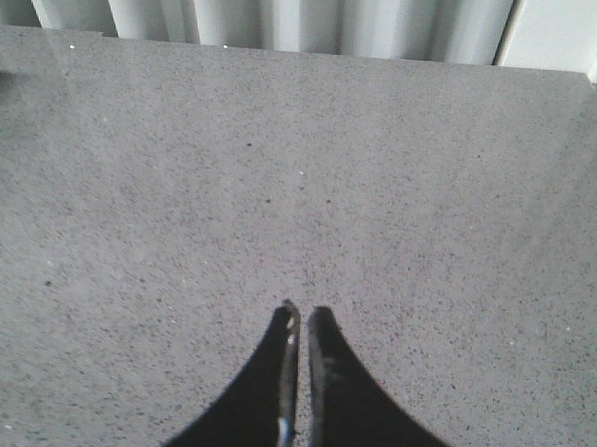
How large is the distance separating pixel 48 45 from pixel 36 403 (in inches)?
20.69

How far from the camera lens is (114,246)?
1.368 feet

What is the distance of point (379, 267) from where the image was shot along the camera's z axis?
0.40 m

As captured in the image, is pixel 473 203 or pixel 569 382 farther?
pixel 473 203

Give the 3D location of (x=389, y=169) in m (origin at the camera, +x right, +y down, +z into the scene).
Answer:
(0.095, -0.057, 0.485)

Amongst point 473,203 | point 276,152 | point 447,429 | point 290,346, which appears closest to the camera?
point 290,346

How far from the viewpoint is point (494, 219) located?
437 mm

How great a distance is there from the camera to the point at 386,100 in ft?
1.86

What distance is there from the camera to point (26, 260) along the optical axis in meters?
0.41

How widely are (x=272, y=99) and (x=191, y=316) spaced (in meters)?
0.30

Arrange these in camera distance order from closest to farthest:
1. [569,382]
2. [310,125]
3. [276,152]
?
[569,382] < [276,152] < [310,125]

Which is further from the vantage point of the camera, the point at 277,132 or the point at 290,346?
the point at 277,132

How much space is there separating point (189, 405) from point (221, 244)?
0.467ft

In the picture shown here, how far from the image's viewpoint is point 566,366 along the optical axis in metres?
0.34

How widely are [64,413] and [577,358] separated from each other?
367 millimetres

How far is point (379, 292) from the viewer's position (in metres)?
0.39

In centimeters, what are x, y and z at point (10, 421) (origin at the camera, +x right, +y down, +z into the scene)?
(-19.3, 13.2, 31.6)

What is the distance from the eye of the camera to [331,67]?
0.62 m

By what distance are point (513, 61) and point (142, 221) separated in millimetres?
511

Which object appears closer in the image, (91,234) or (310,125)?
(91,234)

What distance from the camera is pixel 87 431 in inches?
12.33

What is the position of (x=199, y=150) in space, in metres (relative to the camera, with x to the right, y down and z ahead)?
(-0.108, -0.079, 0.505)

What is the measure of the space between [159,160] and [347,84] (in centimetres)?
25.8
